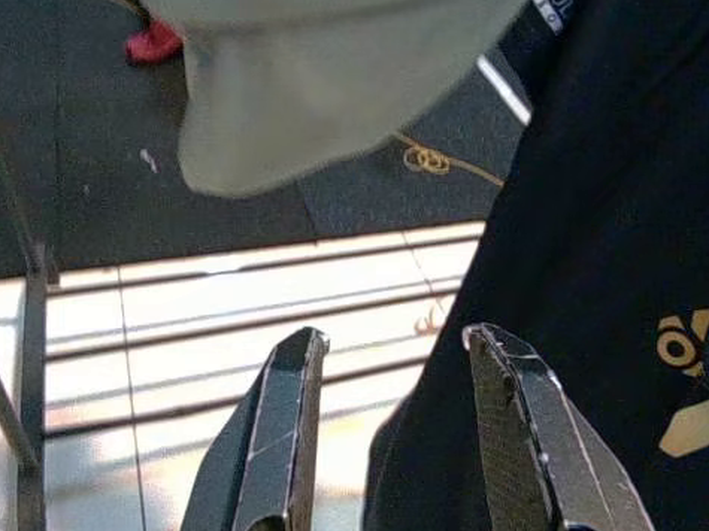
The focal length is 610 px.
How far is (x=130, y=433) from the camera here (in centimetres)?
88.8

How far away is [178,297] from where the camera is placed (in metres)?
1.038

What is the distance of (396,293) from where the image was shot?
113.1 centimetres

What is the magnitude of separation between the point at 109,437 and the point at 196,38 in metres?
0.684

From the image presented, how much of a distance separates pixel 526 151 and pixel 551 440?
30.8 centimetres

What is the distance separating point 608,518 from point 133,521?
0.873m

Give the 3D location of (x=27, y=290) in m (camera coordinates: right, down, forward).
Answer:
(-0.470, 0.035, 0.870)

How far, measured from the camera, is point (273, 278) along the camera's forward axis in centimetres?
110.5

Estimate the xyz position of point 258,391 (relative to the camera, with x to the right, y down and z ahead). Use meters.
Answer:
(-0.014, 0.018, 0.090)

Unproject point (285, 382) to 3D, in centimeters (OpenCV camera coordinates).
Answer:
(-1.0, 1.7, 8.9)

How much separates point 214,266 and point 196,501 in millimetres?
1048

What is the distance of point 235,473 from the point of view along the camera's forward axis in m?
0.075

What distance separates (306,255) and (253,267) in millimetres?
106

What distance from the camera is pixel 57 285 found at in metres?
1.000

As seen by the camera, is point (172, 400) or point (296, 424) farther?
point (172, 400)

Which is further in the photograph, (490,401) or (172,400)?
(172,400)

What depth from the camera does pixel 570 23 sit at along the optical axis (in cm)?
33.3

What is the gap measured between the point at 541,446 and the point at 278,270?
1051mm

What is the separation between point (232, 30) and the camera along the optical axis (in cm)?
35.3

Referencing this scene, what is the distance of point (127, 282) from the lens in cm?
103.7
